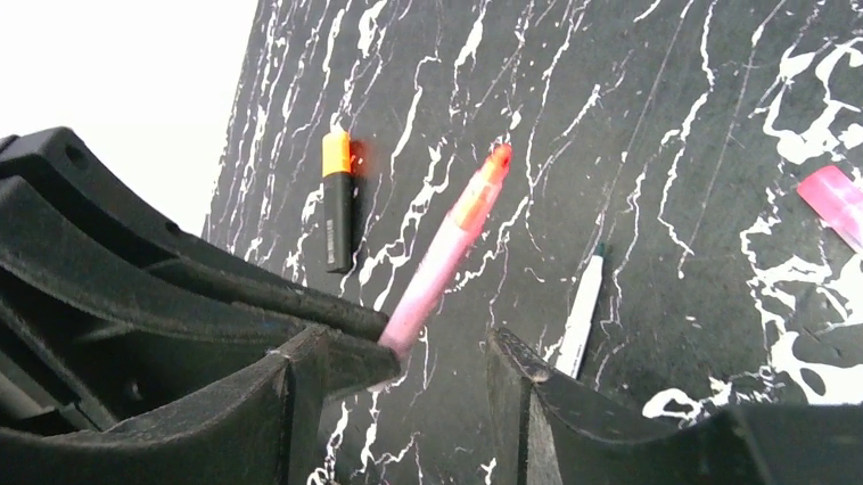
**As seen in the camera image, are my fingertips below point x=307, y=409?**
No.

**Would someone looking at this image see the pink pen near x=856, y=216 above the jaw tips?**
Yes.

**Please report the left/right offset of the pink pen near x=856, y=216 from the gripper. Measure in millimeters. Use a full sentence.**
To be in line with the pink pen near x=856, y=216, the fingertips should slide 140 mm to the right.

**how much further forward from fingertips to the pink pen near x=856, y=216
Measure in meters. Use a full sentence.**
Only counting the approach direction, the pink pen near x=856, y=216 is forward of the fingertip plane by 0.027 m.

